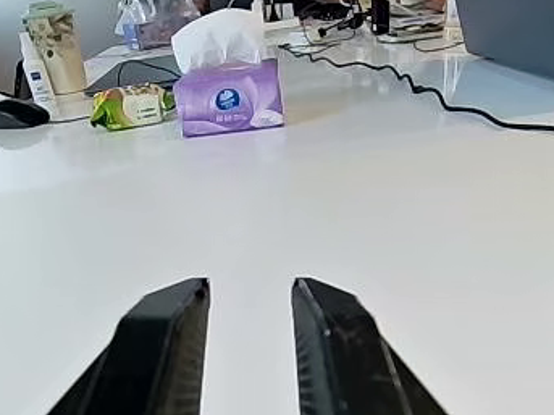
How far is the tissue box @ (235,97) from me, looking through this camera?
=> 53.4 centimeters
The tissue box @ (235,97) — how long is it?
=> 11.6 centimeters
